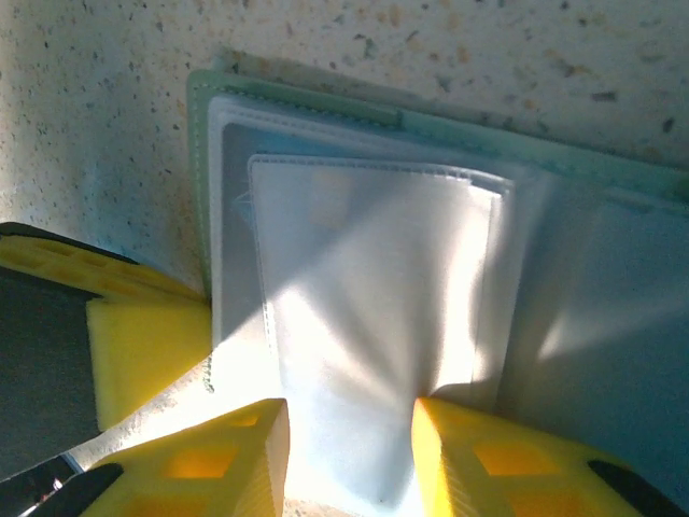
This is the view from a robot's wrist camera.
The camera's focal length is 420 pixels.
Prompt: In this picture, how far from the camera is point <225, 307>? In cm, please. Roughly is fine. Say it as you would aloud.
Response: twelve centimetres

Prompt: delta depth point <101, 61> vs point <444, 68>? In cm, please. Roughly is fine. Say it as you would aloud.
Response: six centimetres

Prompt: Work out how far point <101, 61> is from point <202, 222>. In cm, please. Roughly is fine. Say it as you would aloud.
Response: seven centimetres

